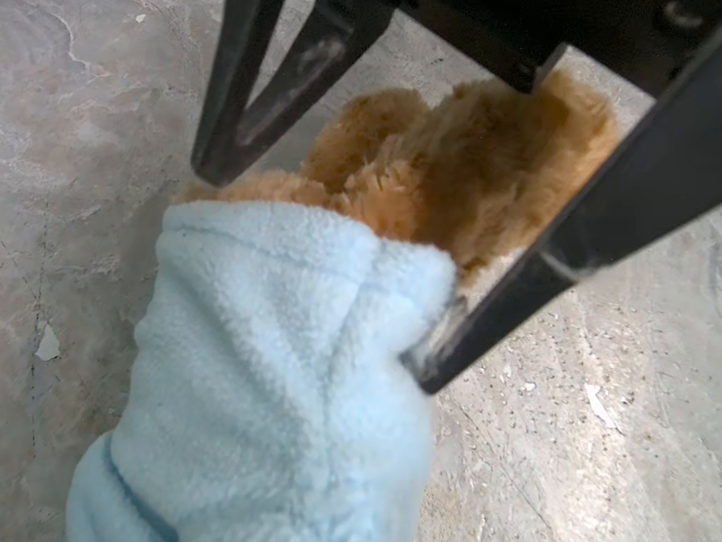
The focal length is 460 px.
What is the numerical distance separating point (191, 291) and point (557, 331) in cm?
22.4

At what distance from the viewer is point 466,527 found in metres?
0.236

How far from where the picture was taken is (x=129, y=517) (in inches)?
3.67

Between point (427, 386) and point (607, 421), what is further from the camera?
point (607, 421)

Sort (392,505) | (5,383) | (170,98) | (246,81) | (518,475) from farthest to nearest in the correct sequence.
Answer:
(170,98) > (5,383) > (518,475) > (246,81) > (392,505)

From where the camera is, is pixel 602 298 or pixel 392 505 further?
pixel 602 298

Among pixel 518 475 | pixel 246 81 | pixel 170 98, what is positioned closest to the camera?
pixel 246 81

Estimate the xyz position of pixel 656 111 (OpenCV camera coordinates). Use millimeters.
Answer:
(46, -23, 75)

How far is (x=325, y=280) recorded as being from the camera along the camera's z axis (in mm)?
89

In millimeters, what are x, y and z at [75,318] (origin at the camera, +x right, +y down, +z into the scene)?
(-178, 27, 278)

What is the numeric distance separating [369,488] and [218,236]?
0.185ft

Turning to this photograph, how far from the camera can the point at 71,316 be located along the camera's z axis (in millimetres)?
278

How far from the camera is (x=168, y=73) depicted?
33.9 cm

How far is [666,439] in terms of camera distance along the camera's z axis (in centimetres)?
24.8

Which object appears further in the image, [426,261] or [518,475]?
[518,475]

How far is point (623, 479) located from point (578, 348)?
0.063 meters

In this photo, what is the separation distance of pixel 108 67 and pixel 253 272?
0.338m

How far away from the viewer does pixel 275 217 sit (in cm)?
9.6

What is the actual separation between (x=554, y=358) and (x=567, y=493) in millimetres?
63

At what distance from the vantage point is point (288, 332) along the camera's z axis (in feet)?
0.286

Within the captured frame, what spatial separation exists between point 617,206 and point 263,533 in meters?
0.077

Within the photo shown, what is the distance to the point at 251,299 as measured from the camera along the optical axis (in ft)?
0.299

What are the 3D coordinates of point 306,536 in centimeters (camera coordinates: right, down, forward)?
(-0.9, 3.8, 7.1)
